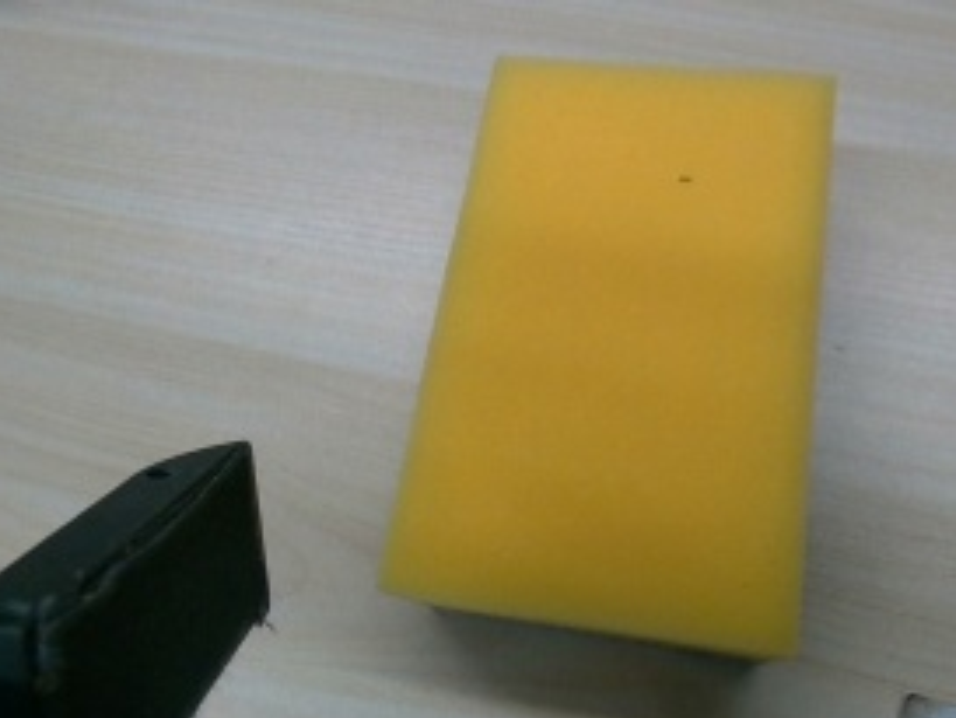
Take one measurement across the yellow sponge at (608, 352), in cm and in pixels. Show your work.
Physical size: about 6.7 cm
Edges: (432, 339), (813, 369)
Size in pixels = sqrt((813 - 432)^2 + (369 - 339)^2) = 382 px
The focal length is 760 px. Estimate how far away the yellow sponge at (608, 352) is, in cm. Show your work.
Distance = focal length * physical size / size in pixels = 760 * 6.7 / 382 = 13.3 cm
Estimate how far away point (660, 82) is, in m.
0.149
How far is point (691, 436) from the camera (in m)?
0.128
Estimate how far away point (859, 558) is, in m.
0.152
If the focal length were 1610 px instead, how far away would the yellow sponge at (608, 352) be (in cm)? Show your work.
Distance = focal length * physical size / size in pixels = 1610 * 6.7 / 382 = 28.2 cm
